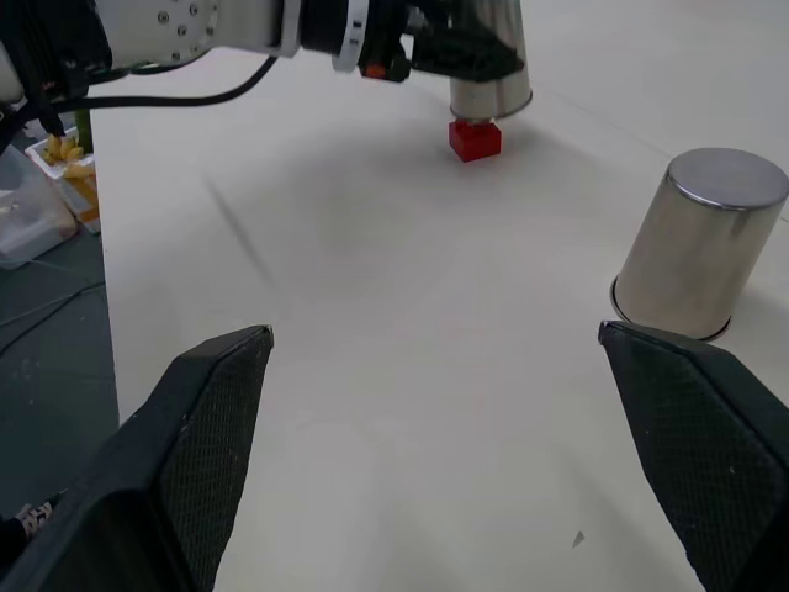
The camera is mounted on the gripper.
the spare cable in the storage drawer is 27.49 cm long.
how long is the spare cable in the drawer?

27.49 cm

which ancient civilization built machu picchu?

machu picchu was built by the inca.

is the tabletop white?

yes, the tabletop is white.

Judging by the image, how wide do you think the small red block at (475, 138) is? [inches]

1.1

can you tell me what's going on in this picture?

a robot arm is holding a metal cup above a small block on a white table, with another upside-down cup to the right and dark gripper fingers in the foreground.

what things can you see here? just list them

robot arm, metal cups, red block, gripper fingers, white table, cables, plastic containers

